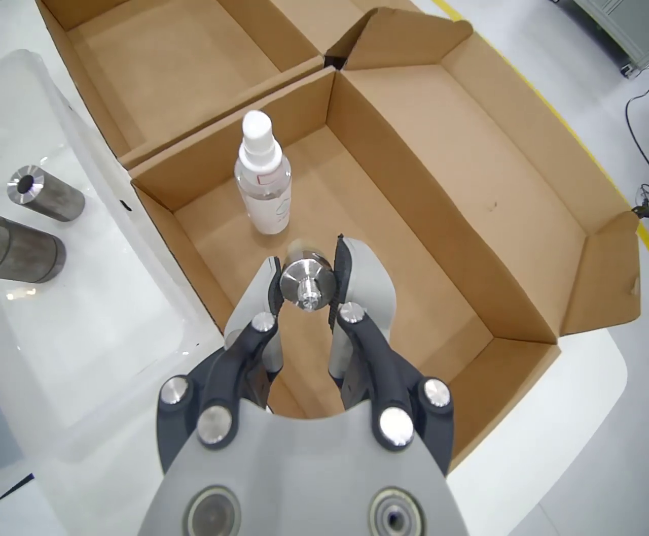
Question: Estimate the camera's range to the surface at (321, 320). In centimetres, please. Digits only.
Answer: 24.2

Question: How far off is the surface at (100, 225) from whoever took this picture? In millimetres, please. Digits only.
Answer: 244

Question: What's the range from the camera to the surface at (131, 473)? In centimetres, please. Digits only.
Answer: 20.1

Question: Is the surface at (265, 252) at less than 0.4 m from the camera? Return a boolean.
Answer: true

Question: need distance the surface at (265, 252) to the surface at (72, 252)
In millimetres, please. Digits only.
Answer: 197

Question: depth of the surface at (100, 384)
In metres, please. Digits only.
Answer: 0.214

